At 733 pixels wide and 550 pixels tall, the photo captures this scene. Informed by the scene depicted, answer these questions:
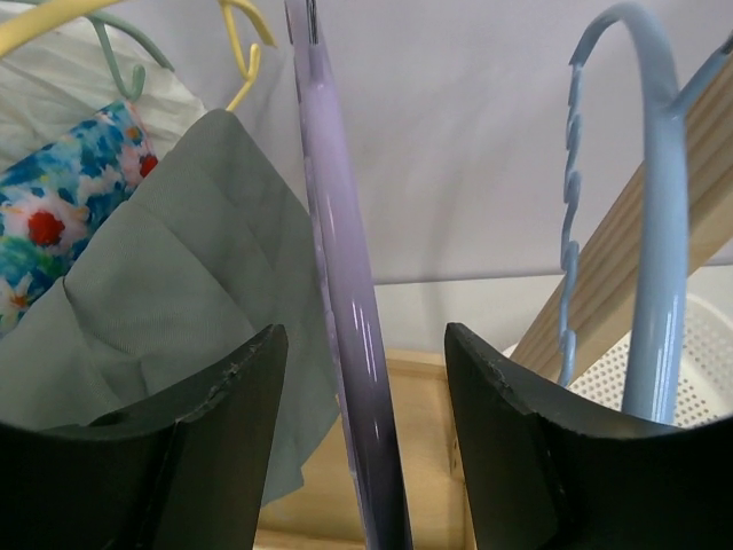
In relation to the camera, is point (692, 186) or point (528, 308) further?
point (528, 308)

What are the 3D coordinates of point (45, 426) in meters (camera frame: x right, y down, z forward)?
(-0.133, 0.064, 0.181)

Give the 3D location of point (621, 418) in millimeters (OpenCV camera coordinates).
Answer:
(41, 24, 71)

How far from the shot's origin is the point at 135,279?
0.751ft

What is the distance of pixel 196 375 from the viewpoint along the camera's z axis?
99 mm

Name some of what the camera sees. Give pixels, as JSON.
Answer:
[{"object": "purple hanger", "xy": [344, 287]}]

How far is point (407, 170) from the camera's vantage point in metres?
0.523

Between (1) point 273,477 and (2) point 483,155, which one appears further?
(2) point 483,155

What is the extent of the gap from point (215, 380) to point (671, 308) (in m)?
0.114

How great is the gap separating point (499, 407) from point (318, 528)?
1.539 feet

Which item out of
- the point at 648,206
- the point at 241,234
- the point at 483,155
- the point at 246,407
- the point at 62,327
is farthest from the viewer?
the point at 483,155

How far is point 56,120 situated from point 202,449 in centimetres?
32.8

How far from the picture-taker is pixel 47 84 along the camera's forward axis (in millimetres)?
294

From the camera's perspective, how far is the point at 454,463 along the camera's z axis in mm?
534

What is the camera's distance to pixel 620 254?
0.195 m

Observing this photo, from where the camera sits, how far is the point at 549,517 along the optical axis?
6.6cm

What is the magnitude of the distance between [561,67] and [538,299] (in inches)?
14.37

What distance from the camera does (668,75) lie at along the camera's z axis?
0.148 metres
